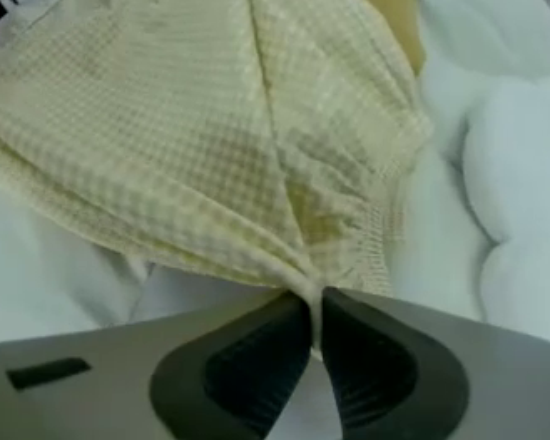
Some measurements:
Q1. Tell me the distance from the camera to the surface at [321, 388]. A rough figure will do.
A1. 17 cm

Q2. Tell me the distance from the camera to the surface at [101, 323]. A rough figure will do.
A2. 18 cm

Q3. Tell me the distance from the camera to the surface at [470, 89]. A rough figure will do.
A3. 20 cm

Q4. Tell me the distance from the camera to the surface at [435, 66]. A rough figure will do.
A4. 20 cm

Q5. Tell me the distance from the camera to the surface at [268, 56]. A rough figure will do.
A5. 12 cm

